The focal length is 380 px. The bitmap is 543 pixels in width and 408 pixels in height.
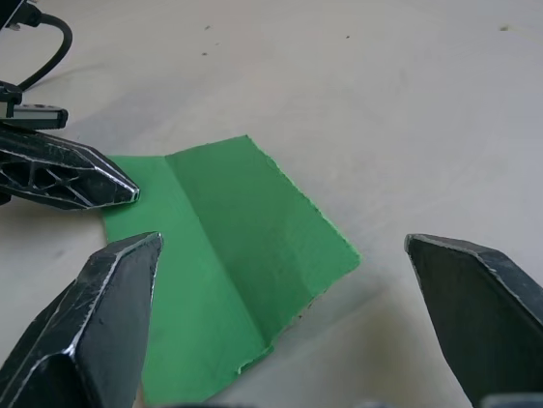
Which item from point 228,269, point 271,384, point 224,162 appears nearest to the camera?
point 271,384

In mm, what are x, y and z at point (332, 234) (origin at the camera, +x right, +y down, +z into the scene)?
(21, 10, 130)

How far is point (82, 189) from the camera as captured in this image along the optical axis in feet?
0.507

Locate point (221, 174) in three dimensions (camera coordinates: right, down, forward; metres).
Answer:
(-0.022, -0.013, 0.167)

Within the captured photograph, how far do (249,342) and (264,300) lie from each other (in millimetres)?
14

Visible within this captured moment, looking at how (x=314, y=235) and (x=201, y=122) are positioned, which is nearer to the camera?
(x=314, y=235)

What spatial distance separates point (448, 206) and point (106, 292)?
11.1 cm

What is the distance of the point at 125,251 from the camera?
79 millimetres

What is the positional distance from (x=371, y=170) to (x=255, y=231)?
0.166 feet

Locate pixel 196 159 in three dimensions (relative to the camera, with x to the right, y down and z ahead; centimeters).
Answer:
(-3.6, -2.1, 17.8)

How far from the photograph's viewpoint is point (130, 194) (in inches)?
6.32

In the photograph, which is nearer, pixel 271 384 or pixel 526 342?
pixel 526 342

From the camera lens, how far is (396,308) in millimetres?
110

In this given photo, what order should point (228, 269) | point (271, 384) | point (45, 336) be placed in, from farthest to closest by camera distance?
1. point (228, 269)
2. point (271, 384)
3. point (45, 336)

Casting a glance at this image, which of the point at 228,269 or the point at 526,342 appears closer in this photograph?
the point at 526,342

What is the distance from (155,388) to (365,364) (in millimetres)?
61

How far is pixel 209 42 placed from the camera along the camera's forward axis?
10.00 inches

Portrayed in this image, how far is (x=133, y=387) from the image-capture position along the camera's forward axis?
78mm

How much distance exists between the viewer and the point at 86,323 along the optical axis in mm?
61

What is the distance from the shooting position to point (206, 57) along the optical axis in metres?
0.241

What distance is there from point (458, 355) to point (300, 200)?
0.076m

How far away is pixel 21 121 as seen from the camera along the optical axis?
160 millimetres

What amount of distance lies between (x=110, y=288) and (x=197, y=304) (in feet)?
0.197
